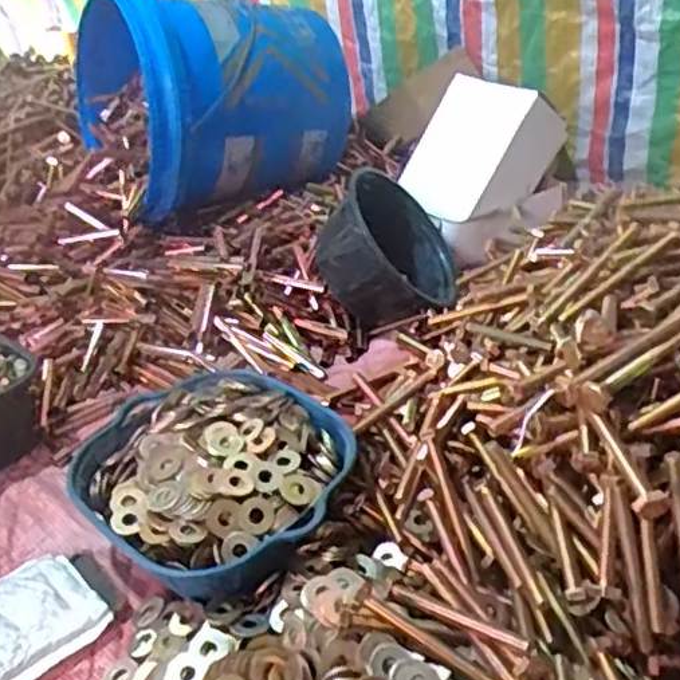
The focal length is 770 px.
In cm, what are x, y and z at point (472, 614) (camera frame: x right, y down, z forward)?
(7.9, 16.4, 46.5)

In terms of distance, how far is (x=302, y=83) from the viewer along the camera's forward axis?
0.918 m

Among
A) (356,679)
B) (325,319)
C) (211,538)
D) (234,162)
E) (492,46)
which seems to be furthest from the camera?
(492,46)

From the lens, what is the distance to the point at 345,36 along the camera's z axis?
1276 millimetres

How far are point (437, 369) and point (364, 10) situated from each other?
78.4 cm

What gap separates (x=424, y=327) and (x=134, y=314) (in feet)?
0.989

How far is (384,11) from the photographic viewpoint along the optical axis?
47.08 inches

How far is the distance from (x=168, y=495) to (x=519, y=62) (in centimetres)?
81.9

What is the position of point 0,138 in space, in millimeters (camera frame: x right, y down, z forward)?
(-492, -292, 1119)

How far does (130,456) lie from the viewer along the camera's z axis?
0.590 metres

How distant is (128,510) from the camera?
54.3 centimetres

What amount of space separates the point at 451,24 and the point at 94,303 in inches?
26.19

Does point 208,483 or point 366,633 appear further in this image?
point 208,483

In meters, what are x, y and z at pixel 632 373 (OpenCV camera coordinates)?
(0.178, 0.020, 0.469)

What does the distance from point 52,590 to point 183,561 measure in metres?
0.115

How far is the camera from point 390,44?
4.035 feet

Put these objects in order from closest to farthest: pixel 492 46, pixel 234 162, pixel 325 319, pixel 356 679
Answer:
pixel 356 679, pixel 325 319, pixel 234 162, pixel 492 46

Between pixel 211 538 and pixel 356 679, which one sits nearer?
pixel 356 679

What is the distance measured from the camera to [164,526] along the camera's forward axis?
523 millimetres

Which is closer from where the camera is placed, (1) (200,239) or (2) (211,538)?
(2) (211,538)

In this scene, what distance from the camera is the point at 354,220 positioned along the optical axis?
73.6 centimetres

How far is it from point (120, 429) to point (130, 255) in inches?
14.15

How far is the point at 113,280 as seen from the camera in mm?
851
